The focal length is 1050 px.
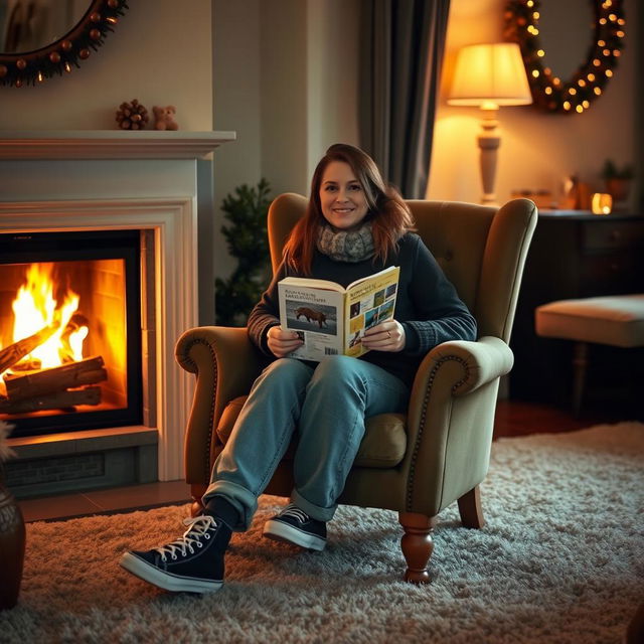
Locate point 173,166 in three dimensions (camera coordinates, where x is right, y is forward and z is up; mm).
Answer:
(-476, 3367, 499)

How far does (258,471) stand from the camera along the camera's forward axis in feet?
8.17

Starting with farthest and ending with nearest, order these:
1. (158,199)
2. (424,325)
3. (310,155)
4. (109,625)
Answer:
(310,155) → (158,199) → (424,325) → (109,625)

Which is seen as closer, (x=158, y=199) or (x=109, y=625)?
(x=109, y=625)

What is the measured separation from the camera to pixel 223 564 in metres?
2.44

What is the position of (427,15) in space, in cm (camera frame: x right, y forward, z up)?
(41, 412, 120)

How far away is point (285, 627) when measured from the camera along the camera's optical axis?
2.27 metres

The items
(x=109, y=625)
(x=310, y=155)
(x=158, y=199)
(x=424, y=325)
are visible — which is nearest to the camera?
(x=109, y=625)

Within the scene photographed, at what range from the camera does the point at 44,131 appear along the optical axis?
308 cm

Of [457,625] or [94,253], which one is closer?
[457,625]

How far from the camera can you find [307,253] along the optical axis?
287 cm

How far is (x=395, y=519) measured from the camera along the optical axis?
9.88 ft

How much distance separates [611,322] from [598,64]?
4.84ft

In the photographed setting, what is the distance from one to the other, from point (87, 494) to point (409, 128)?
193 cm

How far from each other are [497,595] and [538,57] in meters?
3.03

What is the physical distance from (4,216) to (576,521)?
6.26ft

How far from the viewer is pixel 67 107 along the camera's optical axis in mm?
3236

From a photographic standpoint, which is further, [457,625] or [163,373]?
[163,373]

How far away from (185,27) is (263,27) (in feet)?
2.66

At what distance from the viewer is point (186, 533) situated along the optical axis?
7.81 ft

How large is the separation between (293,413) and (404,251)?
57 centimetres

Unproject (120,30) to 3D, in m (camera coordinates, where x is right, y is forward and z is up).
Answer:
(-0.63, 3.29, 0.91)

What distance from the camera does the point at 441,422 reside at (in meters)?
2.52
